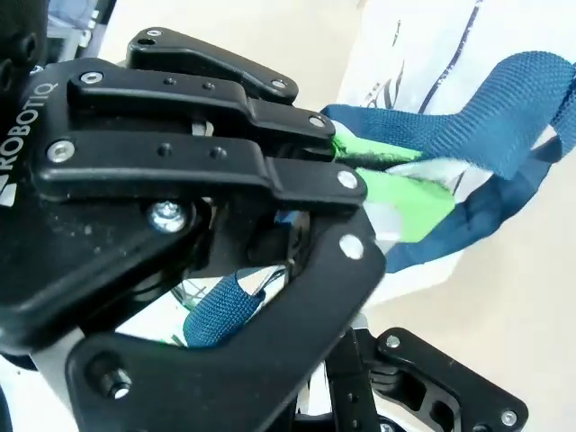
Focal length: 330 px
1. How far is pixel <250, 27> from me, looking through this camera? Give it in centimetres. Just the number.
33.8
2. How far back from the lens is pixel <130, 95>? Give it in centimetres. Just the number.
6.9
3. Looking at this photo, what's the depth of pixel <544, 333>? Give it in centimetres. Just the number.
28.8
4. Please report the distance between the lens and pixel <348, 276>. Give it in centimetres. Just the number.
6.5
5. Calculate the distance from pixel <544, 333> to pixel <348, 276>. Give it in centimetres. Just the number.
39.4
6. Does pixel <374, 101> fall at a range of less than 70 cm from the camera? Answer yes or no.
Yes
